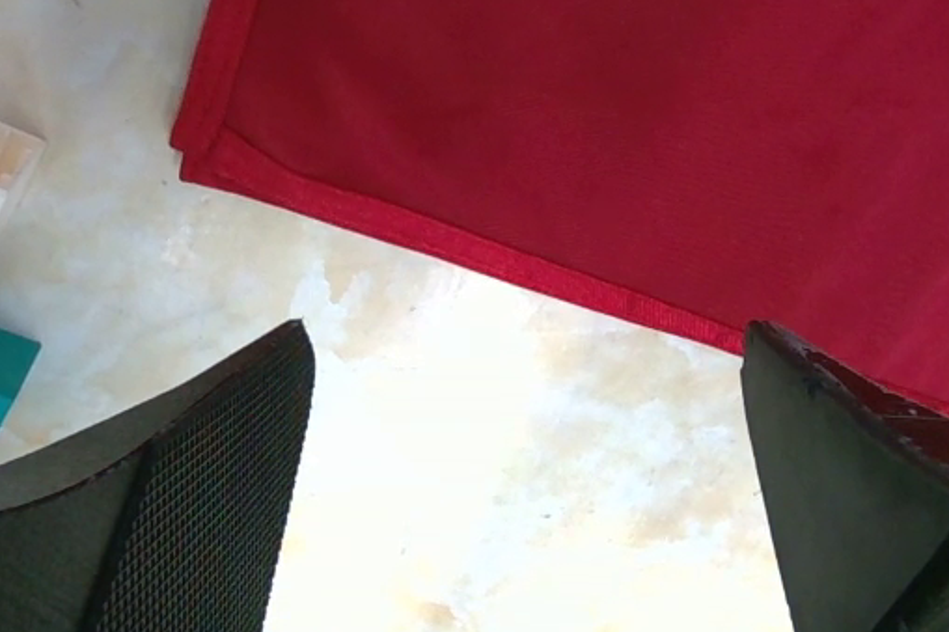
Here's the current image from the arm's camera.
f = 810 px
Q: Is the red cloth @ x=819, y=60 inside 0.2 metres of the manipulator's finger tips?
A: Yes.
